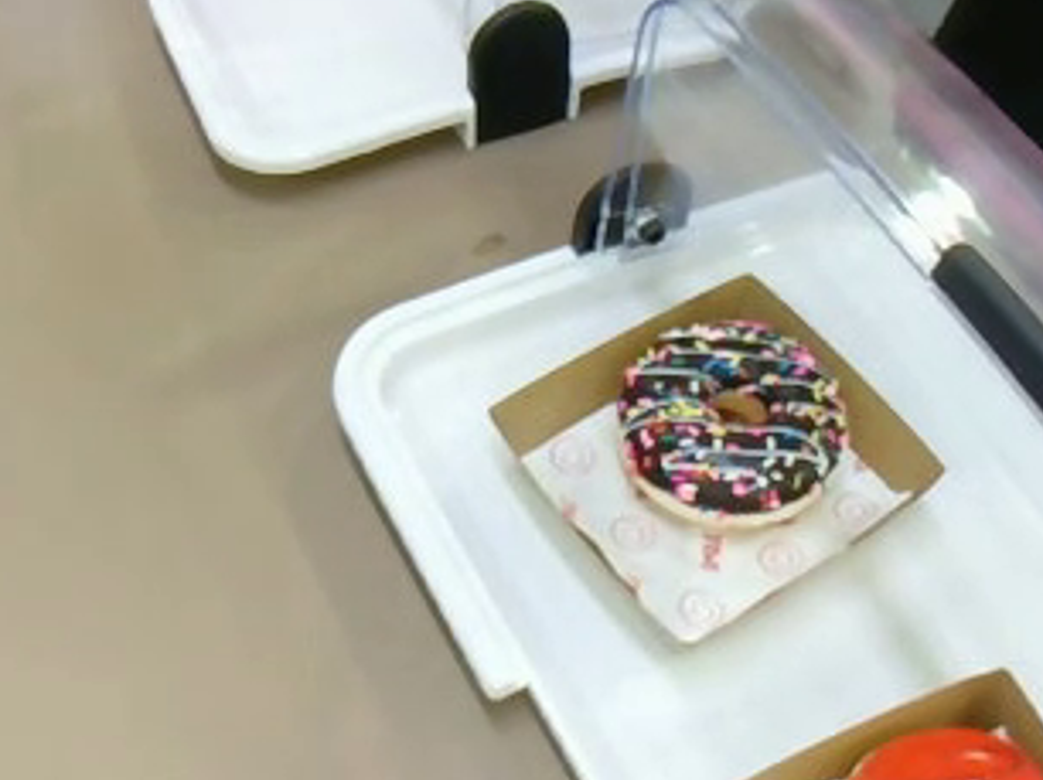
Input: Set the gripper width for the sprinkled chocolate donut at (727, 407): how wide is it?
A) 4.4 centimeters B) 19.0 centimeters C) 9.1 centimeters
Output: C
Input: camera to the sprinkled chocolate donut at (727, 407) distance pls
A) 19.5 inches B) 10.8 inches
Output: A
